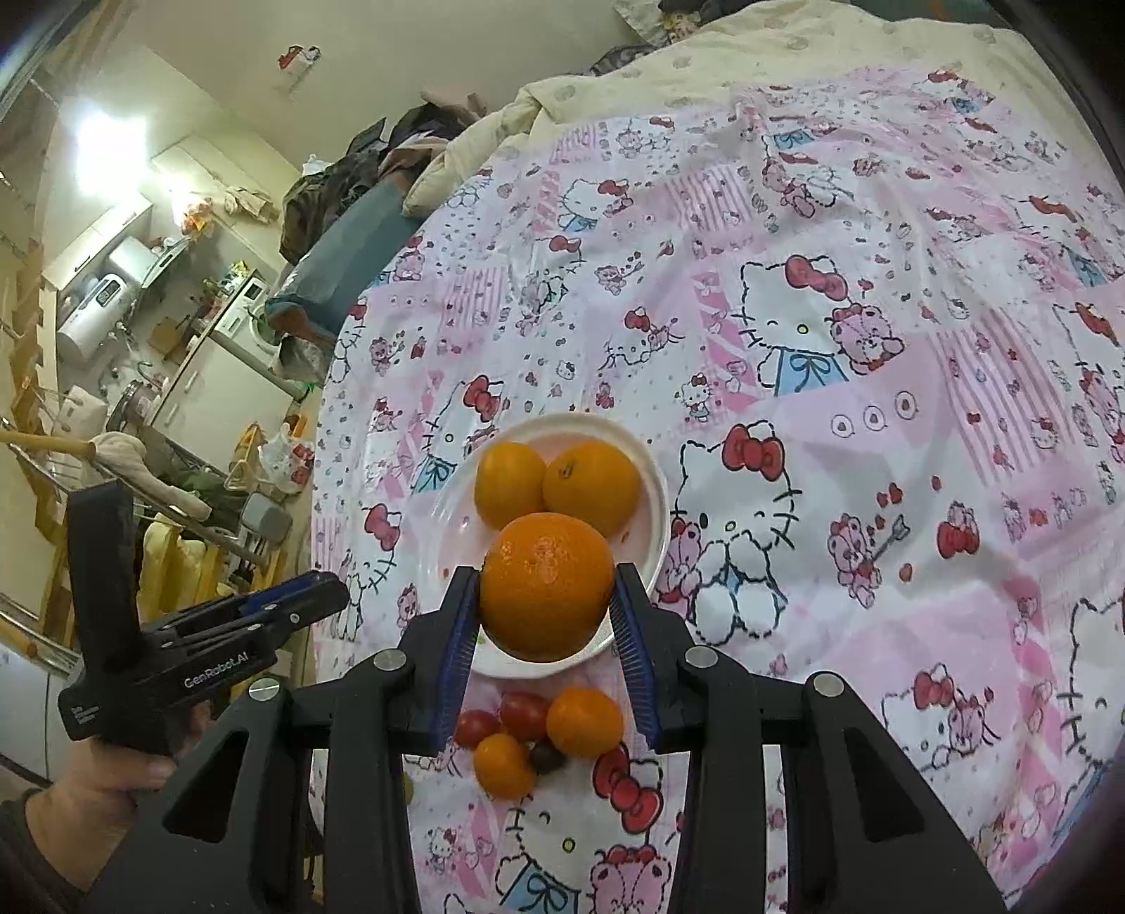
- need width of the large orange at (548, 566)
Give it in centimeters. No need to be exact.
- 3cm.
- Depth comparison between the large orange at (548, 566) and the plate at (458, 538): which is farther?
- The plate.
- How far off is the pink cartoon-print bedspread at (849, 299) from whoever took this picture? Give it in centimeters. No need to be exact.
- 24cm.
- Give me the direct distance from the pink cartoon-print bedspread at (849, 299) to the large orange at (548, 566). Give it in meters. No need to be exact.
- 0.29m.
